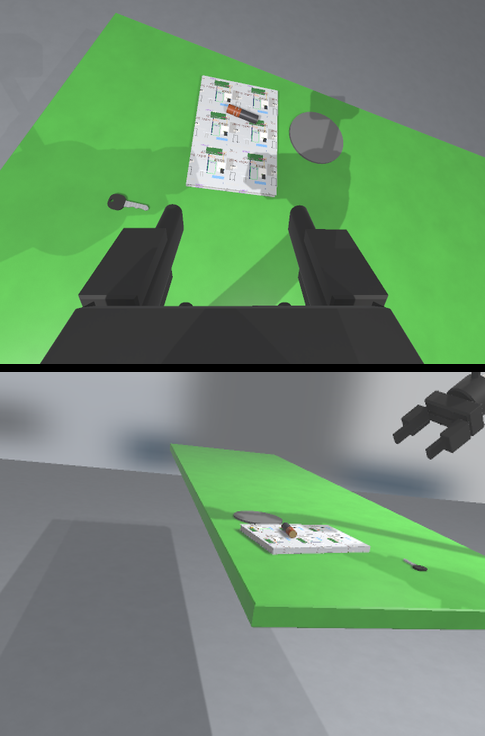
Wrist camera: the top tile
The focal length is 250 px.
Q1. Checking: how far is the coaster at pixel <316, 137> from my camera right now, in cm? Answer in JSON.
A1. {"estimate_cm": 42.4}

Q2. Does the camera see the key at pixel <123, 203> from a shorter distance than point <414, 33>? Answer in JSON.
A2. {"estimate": true}

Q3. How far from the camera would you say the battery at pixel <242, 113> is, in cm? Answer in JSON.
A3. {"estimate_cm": 38.5}

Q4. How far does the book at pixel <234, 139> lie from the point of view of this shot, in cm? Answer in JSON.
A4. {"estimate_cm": 38.1}

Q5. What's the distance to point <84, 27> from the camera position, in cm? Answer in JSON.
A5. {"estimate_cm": 117.8}

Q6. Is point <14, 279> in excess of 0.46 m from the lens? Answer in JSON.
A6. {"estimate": false}

